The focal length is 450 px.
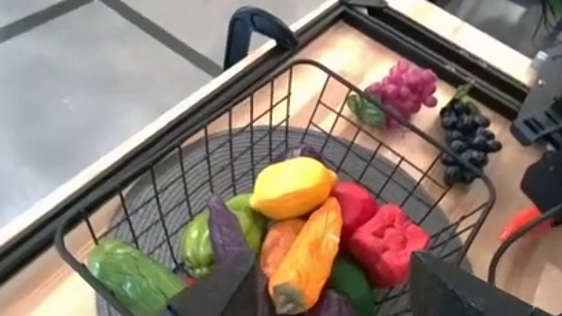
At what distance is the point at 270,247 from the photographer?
378 millimetres

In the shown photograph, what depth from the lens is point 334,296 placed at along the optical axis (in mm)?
324

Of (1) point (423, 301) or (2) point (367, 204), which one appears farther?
(2) point (367, 204)

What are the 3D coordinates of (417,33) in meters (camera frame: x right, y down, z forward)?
(0.212, -0.192, 0.700)

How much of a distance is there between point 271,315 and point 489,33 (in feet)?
7.834

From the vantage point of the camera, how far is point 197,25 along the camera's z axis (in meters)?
2.070

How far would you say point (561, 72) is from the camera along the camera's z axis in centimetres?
69.4

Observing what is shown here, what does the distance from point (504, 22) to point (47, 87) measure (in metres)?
2.235

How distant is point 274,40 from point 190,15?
5.357 feet

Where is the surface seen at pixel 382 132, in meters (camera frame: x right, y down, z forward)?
(0.129, -0.031, 0.564)

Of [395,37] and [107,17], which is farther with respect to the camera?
[107,17]

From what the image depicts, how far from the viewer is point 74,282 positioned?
38.3cm

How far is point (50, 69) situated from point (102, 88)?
21.2cm

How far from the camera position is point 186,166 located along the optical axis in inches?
18.76

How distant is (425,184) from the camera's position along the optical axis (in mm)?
522

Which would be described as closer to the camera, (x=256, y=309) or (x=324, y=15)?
(x=256, y=309)

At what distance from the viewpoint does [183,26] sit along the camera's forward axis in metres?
2.053

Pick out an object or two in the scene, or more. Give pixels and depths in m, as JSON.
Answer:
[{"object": "lemon", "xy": [291, 187], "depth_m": 0.382}]
